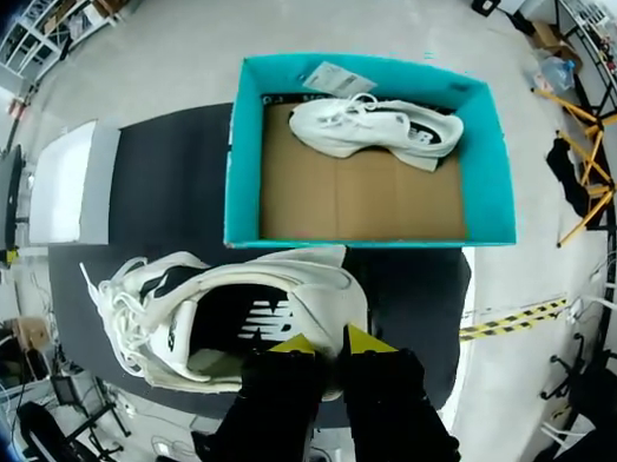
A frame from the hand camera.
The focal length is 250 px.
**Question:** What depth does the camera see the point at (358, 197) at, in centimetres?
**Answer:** ~43.6 centimetres.

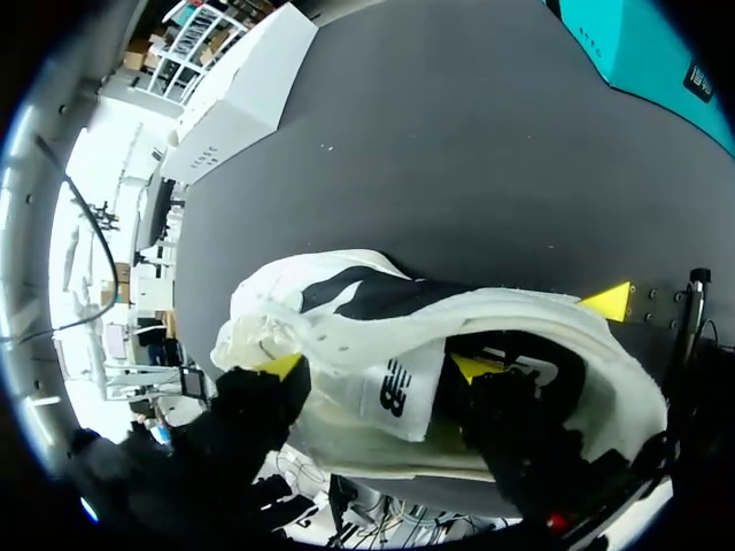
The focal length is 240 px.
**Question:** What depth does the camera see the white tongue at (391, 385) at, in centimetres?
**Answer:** ~8.9 centimetres.

